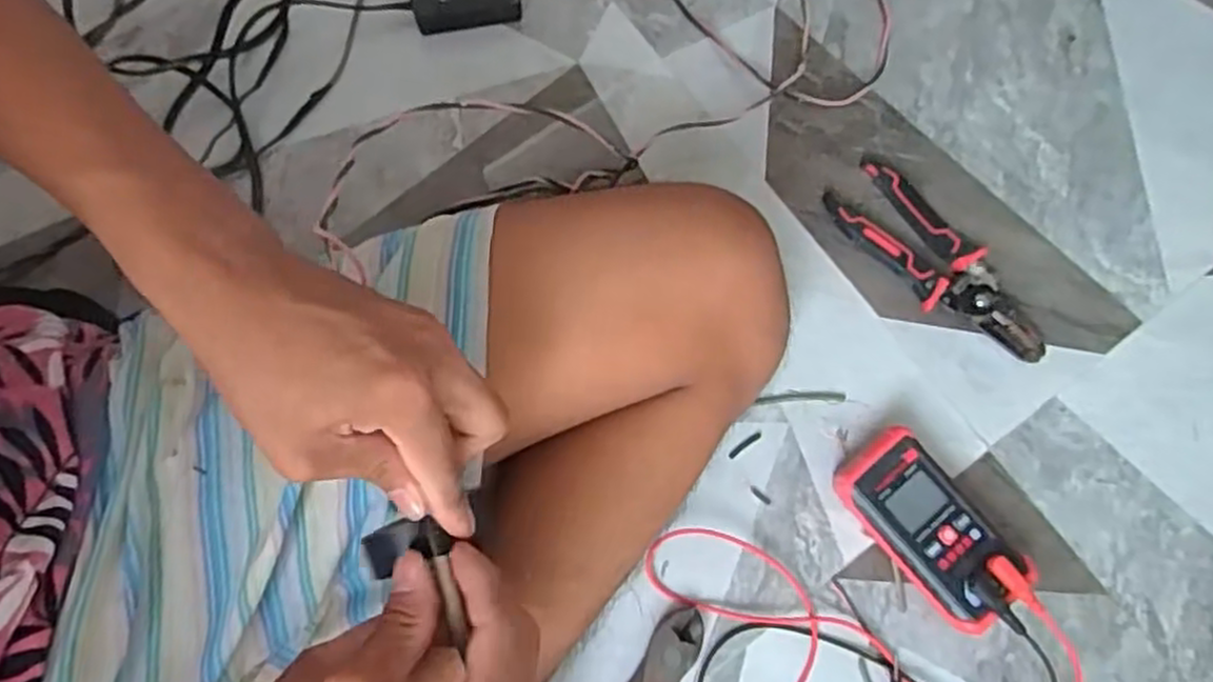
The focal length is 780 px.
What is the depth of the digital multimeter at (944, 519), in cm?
48.3
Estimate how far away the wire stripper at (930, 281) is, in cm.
54.3
